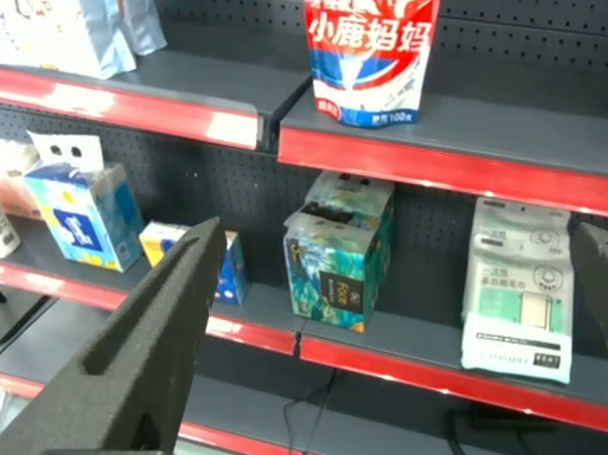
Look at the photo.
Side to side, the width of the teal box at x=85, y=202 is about 5.9 in.
